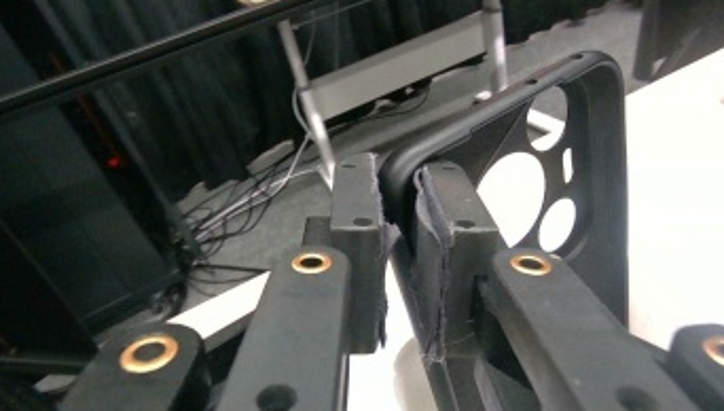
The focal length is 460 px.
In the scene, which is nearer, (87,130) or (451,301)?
(451,301)

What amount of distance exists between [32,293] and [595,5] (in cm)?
263.1

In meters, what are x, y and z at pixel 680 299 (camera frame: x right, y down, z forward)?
(0.171, 0.051, 0.244)

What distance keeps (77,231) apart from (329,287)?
1.33 metres

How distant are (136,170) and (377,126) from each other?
1070mm

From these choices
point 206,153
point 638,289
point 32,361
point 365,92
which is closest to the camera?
point 638,289

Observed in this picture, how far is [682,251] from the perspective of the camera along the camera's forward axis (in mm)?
269

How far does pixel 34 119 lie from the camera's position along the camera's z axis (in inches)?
41.13

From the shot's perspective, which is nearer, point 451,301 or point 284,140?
point 451,301

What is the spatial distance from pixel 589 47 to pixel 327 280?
2.37 m

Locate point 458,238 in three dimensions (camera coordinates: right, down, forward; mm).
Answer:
(17, 6, 81)

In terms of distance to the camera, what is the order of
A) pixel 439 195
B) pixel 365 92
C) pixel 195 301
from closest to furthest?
pixel 439 195
pixel 195 301
pixel 365 92

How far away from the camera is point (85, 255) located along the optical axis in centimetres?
121.7

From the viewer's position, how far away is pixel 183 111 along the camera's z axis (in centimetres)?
177.9

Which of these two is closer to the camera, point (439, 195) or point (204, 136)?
point (439, 195)

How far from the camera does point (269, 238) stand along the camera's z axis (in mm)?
1581

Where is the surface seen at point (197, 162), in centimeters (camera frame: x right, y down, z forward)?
(-67.6, -17.8, 189.5)

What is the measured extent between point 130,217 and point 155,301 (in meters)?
0.30

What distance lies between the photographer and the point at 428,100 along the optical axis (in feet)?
6.85

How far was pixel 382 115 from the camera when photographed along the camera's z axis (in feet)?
6.89

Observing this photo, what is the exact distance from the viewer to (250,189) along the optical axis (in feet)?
6.22

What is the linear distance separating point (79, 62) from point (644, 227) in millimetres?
1209

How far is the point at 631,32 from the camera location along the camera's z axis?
82.71 inches
